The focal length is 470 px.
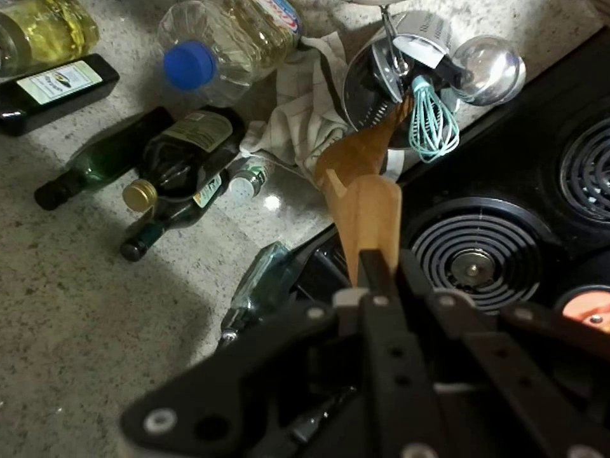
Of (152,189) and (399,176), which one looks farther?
(399,176)

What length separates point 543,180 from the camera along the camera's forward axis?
61.1cm

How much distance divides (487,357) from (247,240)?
766mm

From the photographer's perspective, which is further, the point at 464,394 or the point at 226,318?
the point at 226,318

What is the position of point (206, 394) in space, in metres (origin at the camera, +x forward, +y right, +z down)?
(0.091, -0.019, 0.032)

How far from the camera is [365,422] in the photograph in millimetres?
87

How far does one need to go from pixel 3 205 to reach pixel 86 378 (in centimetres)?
23.7

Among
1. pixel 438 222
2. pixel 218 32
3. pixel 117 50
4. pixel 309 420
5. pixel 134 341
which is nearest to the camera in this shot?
pixel 309 420

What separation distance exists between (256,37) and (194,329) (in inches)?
15.83

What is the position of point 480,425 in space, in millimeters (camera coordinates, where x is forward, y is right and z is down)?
(87, 32, 36)

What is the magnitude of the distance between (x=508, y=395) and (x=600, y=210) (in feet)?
2.049

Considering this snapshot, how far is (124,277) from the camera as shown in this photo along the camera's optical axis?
634mm

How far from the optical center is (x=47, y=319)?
53.7cm

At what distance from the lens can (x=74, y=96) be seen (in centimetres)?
67.5

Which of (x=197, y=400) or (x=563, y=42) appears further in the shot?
(x=563, y=42)

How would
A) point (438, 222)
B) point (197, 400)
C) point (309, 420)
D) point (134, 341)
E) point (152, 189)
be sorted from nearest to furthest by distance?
point (197, 400) → point (309, 420) → point (152, 189) → point (134, 341) → point (438, 222)

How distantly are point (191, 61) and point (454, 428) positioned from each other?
400 mm

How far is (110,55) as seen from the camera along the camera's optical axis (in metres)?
0.745

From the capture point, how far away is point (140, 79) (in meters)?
0.752

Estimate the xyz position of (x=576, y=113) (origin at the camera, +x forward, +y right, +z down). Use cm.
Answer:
(56.0, 32.4, -13.8)

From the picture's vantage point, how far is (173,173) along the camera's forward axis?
23.35 inches

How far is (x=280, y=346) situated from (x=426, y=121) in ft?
1.315

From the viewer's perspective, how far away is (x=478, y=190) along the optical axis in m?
0.644
